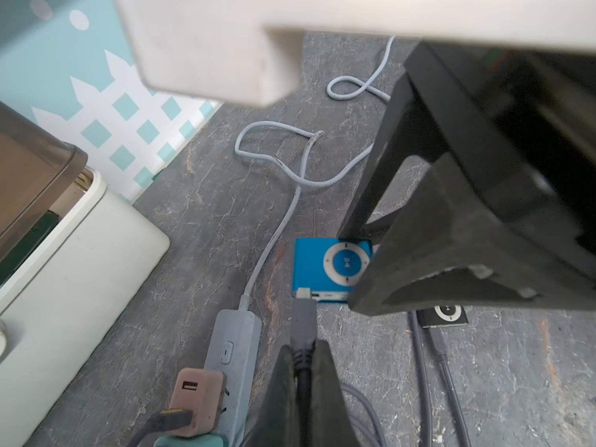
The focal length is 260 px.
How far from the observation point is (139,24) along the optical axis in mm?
41

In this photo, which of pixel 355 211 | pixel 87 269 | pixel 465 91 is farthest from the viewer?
pixel 87 269

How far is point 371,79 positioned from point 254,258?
33.5cm

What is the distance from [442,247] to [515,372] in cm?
25.0

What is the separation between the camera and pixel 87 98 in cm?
38.0

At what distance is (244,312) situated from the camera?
0.910ft

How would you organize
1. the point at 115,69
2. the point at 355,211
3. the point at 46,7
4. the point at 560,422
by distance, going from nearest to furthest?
the point at 355,211 → the point at 560,422 → the point at 46,7 → the point at 115,69

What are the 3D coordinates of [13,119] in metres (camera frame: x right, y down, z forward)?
(-0.224, -0.076, 0.207)

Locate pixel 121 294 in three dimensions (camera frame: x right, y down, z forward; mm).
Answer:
(-216, 80, 327)

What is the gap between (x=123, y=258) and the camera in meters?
0.311

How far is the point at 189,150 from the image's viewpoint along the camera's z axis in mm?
473

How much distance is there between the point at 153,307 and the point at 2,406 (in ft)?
0.454

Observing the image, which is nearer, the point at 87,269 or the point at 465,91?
the point at 465,91

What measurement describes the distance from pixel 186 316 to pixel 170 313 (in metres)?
0.025

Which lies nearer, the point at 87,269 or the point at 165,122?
the point at 87,269

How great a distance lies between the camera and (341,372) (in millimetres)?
256

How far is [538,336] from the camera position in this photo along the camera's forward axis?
232mm

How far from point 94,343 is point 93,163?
0.256 meters

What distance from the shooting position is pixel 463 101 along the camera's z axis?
62mm

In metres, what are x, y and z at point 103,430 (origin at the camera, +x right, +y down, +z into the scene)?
(-0.202, 0.201, 0.283)

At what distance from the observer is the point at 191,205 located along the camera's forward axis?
407mm

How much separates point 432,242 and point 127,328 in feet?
1.252

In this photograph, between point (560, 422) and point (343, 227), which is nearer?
point (343, 227)
